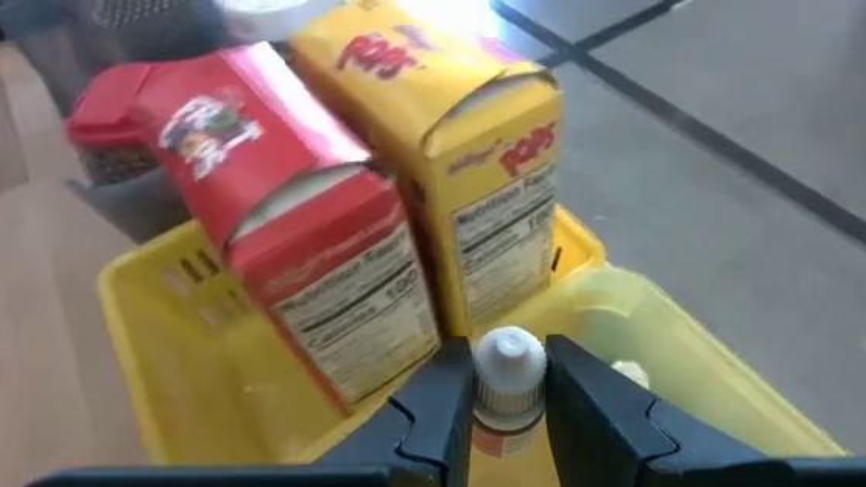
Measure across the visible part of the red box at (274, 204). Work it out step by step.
Actual size ≈ 3.7 cm
Opposite edges: (224, 252), (351, 133)
Size in the image = √((351 - 224)² + (252 - 133)²) = 174 px
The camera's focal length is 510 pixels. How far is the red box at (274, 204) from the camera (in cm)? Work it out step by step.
Distance = focal length · actual size / size in the image = 510 · 3.7 / 174 = 10.8 cm
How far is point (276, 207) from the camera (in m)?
0.099
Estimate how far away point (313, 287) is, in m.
0.112
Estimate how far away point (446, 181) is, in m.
0.115
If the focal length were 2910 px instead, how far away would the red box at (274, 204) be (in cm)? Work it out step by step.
Distance = focal length · actual size / size in the image = 2910 · 3.7 / 174 = 61.9 cm
